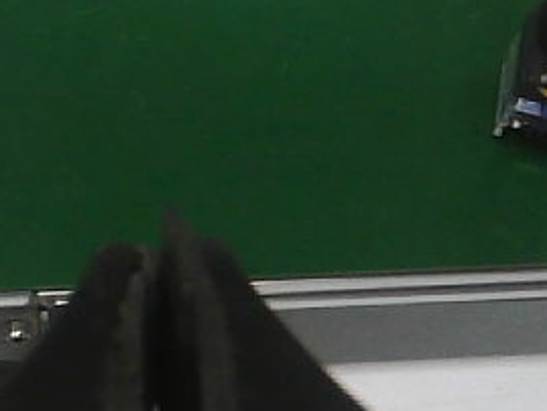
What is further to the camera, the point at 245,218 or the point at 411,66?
the point at 411,66

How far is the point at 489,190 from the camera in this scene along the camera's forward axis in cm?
34.4

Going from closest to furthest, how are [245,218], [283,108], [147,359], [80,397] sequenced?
[80,397], [147,359], [245,218], [283,108]

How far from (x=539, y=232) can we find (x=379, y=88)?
0.072m

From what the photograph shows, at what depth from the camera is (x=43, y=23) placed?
14.19 inches

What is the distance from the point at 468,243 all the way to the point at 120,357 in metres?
0.253

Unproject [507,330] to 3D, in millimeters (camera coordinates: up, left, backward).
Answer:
(-42, -80, -370)

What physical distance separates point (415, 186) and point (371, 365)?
0.078 meters

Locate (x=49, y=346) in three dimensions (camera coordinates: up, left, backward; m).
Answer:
(-0.013, 0.021, -0.093)

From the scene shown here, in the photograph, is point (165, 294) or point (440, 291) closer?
point (165, 294)

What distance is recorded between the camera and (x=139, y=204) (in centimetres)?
32.6

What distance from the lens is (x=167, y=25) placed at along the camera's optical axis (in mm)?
366

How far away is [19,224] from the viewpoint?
0.316m

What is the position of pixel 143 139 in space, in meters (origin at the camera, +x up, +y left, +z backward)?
(0.022, 0.044, -0.339)

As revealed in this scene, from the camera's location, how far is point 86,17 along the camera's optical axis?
36.4cm

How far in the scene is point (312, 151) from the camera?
0.344 meters

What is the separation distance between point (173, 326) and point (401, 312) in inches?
9.41

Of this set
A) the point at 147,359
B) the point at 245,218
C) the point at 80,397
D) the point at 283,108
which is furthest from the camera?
the point at 283,108

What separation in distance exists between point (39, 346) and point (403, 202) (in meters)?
0.254

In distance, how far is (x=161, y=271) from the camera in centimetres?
12.5

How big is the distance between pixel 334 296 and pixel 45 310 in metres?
0.091

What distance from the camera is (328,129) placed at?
0.350 meters
